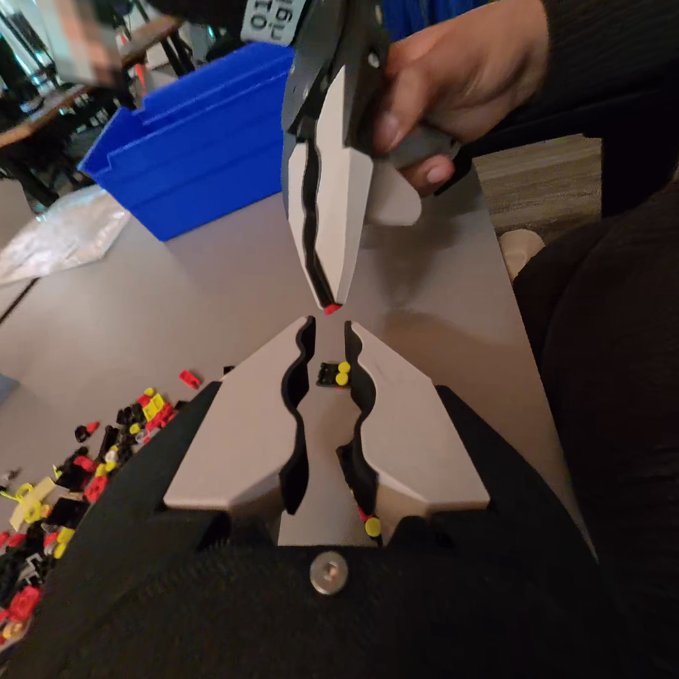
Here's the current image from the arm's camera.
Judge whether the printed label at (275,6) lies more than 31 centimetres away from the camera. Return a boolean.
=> False
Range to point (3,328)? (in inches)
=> 15.7 inches
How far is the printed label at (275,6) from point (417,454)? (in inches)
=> 9.0 inches
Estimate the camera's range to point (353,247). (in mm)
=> 149 millimetres
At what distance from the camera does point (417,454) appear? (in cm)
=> 7.3 centimetres
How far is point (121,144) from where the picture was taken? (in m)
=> 0.415 metres
